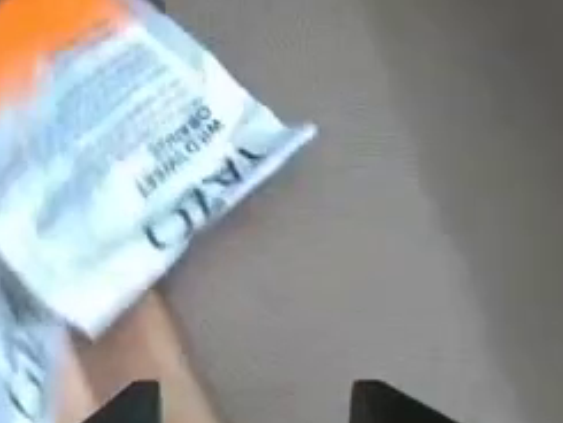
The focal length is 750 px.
In the real scene, point (219,111) and point (173,191) are separated by 0.021 m, point to point.
The estimated depth of point (361,327) from the camera is 0.170 m.
The range from the camera to point (184,51) is 0.173 m.
Along the camera's viewing axis, point (219,111) is 0.170 m out.
By my estimate, point (318,345) is 0.167 m from the camera.
The estimated depth of point (90,318) from the camera is 0.152 m.
